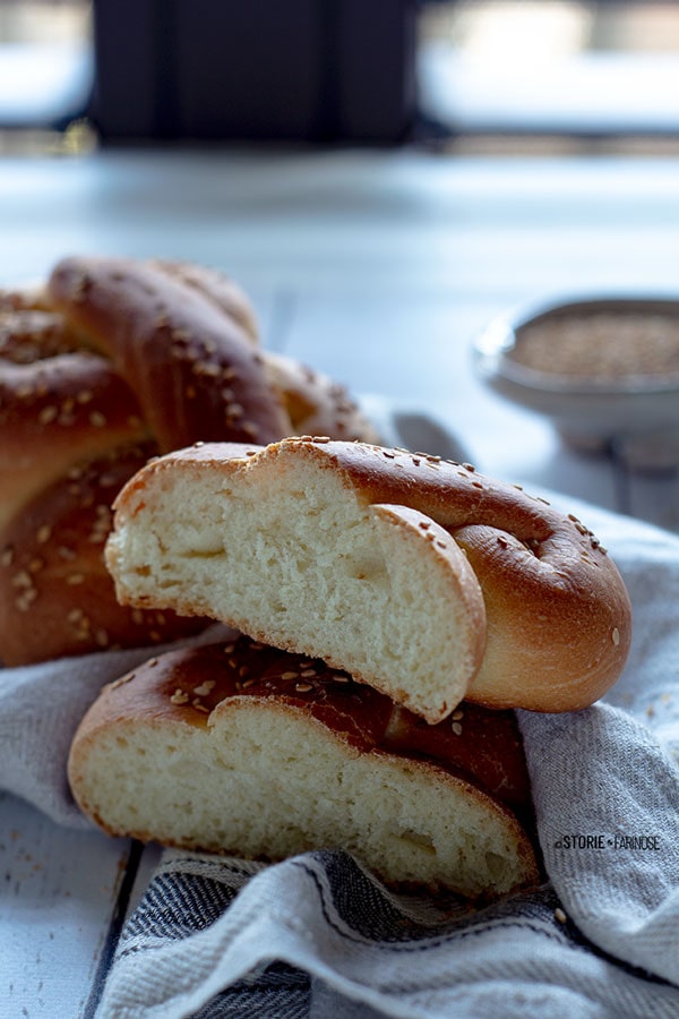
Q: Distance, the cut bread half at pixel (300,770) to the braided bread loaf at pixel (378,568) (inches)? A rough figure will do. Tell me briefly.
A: Around 2 inches, point to point.
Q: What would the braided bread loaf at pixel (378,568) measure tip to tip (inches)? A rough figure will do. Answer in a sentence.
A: My estimate is 5 inches.
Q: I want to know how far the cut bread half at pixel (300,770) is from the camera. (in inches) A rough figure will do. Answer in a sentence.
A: That's 19 inches.
